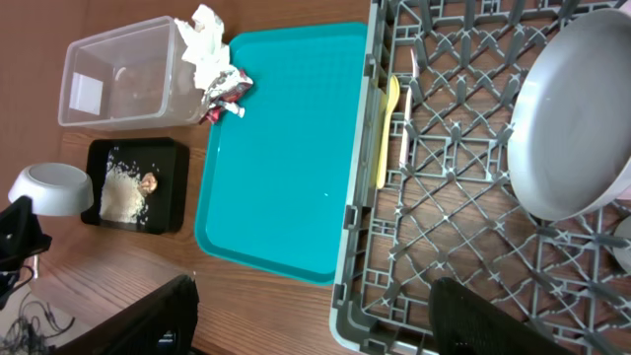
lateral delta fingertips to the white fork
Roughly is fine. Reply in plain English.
Best guess: 13 centimetres to the right.

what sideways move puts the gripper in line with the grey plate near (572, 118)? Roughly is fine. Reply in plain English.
I'd say 25 centimetres to the right.

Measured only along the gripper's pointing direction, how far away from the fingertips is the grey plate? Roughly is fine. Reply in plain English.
23 centimetres in the pointing direction.

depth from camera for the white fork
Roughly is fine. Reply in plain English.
Roughly 43 centimetres from the viewpoint.

